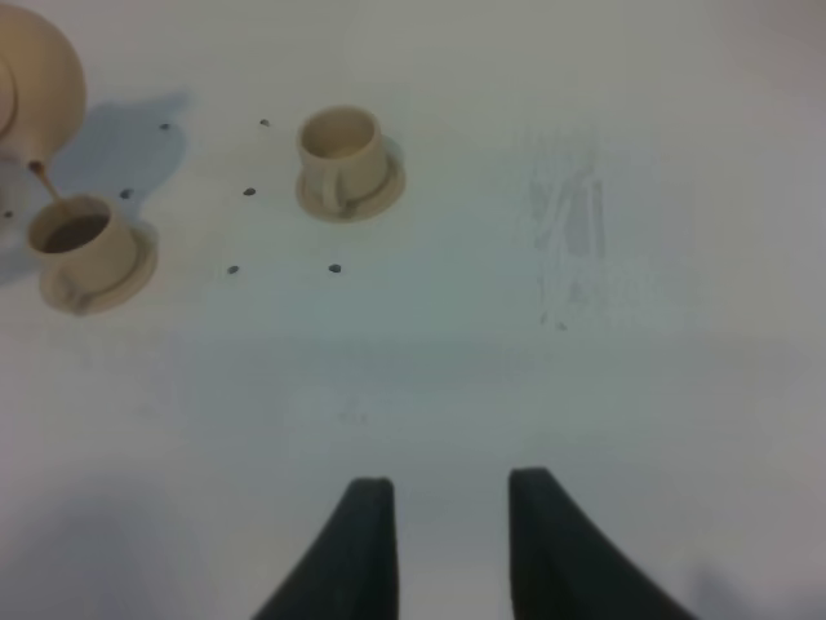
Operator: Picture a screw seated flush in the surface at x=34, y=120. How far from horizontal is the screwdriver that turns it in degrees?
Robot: 11
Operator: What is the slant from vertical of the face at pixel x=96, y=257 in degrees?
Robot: 2
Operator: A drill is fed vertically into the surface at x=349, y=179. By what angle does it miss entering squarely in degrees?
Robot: 89
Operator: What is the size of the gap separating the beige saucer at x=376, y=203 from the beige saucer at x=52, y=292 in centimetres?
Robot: 9
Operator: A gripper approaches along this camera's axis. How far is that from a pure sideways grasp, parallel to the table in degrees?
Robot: 51
